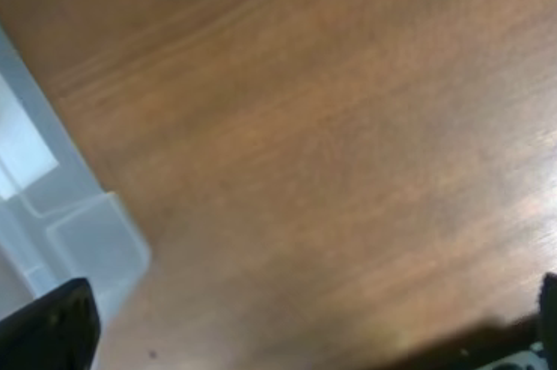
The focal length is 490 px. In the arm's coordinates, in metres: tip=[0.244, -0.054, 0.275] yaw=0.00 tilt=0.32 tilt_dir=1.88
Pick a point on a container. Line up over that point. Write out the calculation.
Container: pixel (5, 224)
Where the gripper would land: (346, 125)
Offset right in the picture ≈ -0.287 m
Offset up in the picture ≈ -0.090 m
Picture right, in the arm's axes = (cos(yaw), sin(yaw)) = (cos(0.00), sin(0.00)) = (1.000, 0.000)
Picture up, in the arm's axes = (-sin(yaw), cos(yaw)) = (0.000, 1.000)
Move = offset right × picture right + offset up × picture up = -0.287 × (1.000, 0.000) + (-0.090) × (0.000, 1.000) = (-0.287, -0.090) m
New position = tip + move = (0.244, -0.054) + (-0.287, -0.090) = (-0.043, -0.144) m
Length of the move = √((-0.287)² + (-0.090)²) = 0.301 m
Lined up before moving (within 0.02 m)? 0.301 ≥ 0.02, so no
